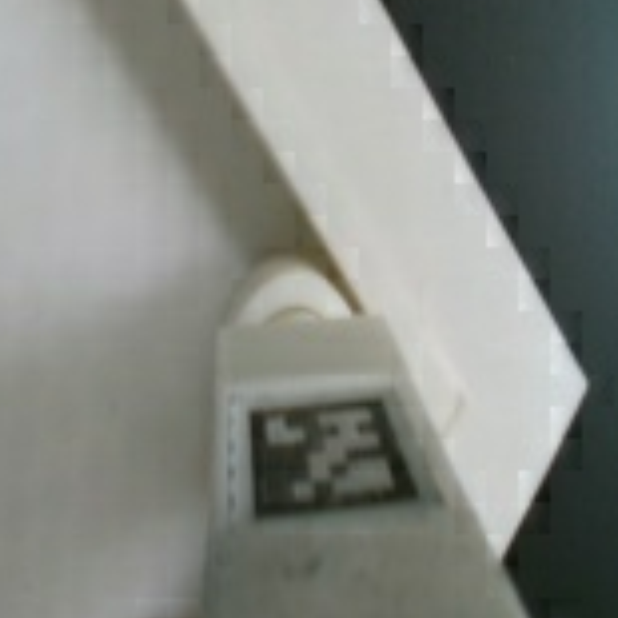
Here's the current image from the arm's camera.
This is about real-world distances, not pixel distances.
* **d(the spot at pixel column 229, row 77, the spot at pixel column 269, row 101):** 8 millimetres.
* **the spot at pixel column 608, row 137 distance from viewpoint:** 161 millimetres.
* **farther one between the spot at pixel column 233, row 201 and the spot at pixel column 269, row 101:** The spot at pixel column 233, row 201.
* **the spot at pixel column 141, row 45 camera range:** 143 millimetres.
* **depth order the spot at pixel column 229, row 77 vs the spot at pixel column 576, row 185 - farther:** The spot at pixel column 576, row 185.
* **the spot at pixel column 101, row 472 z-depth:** 150 millimetres.
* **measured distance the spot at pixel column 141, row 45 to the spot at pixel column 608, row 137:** 115 millimetres.
